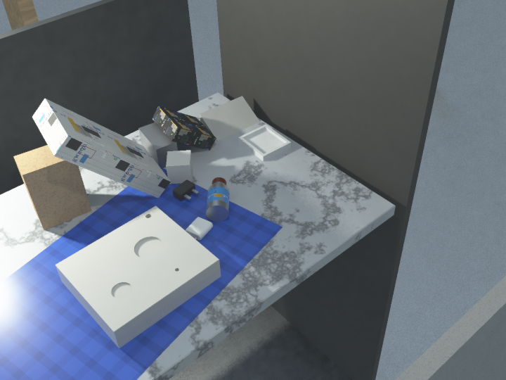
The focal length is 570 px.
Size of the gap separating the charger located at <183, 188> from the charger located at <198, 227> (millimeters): 56 millimeters
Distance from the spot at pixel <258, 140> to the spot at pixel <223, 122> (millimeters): 102 millimeters
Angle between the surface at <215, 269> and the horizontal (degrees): 90°
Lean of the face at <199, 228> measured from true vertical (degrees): 89°
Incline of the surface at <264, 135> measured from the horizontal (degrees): 0°
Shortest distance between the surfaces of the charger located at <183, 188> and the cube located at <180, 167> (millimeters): 12 millimeters
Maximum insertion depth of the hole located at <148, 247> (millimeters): 5 millimeters
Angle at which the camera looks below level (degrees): 42°
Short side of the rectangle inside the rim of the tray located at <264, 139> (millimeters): 67 millimeters
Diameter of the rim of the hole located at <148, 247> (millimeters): 53 millimeters
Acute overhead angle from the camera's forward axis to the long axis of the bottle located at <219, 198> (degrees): 1°
